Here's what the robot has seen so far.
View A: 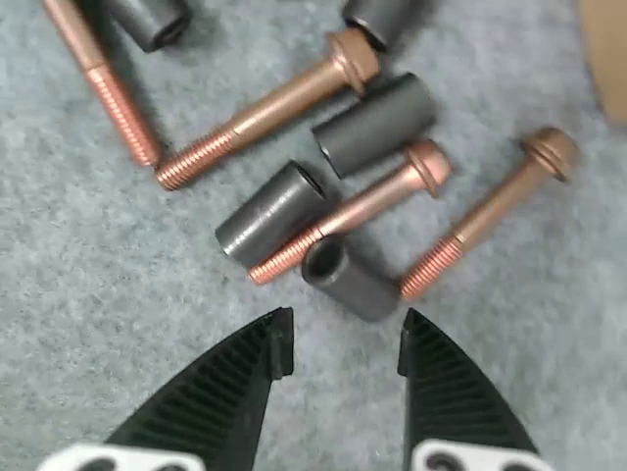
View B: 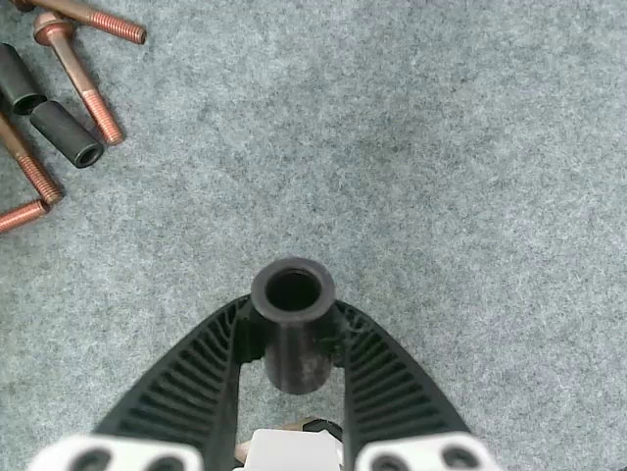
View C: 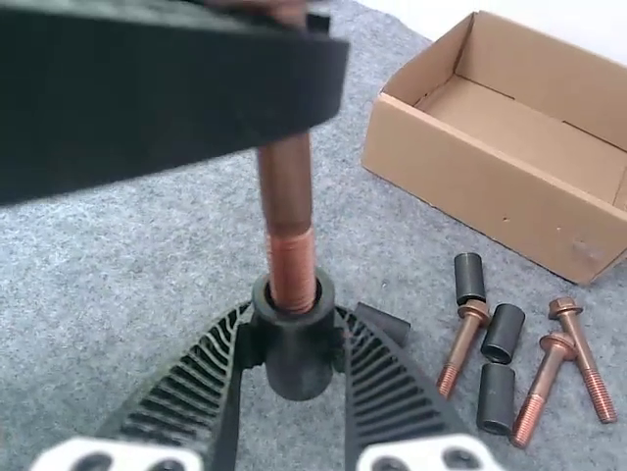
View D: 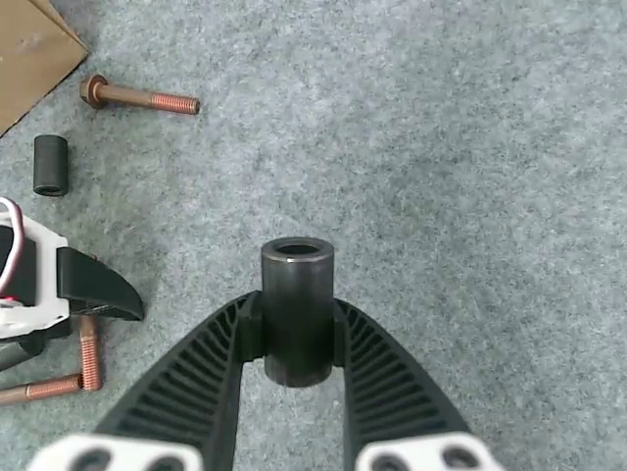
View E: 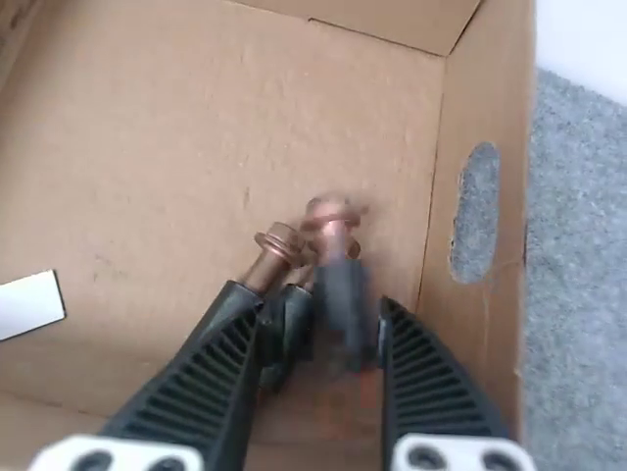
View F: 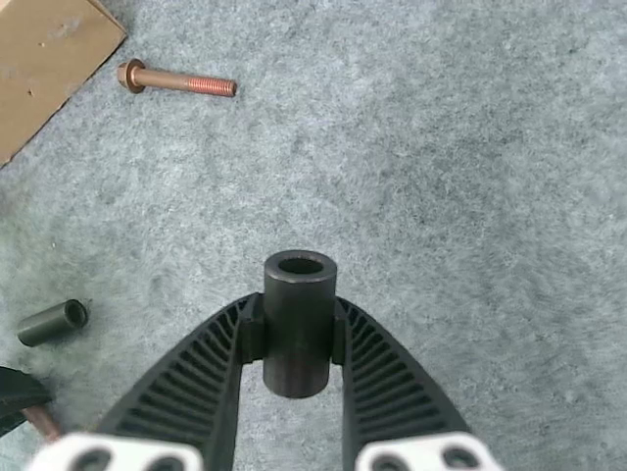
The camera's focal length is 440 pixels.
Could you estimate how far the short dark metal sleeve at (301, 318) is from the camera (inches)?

4.6 inches.

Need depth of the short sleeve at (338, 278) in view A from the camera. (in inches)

5.5 inches.

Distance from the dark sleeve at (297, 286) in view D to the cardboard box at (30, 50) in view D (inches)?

10.0 inches.

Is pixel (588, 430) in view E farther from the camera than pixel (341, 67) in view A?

Yes.

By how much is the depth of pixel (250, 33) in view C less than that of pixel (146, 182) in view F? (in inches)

8.1 inches.

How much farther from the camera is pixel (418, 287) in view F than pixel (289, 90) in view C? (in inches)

5.9 inches.

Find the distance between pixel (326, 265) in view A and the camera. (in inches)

5.7 inches.

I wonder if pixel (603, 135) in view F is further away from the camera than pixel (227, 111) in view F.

No.

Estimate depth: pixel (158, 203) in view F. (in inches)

10.5 inches.

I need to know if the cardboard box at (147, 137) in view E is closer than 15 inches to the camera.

Yes.

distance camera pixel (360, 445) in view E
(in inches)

6.0 inches.

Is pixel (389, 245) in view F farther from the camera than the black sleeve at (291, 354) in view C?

Yes.

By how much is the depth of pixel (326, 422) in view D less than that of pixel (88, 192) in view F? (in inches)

2.3 inches.

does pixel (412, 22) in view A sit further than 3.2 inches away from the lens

Yes.

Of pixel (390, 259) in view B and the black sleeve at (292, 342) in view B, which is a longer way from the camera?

Pixel (390, 259) in view B.

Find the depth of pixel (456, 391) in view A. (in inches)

3.6 inches.

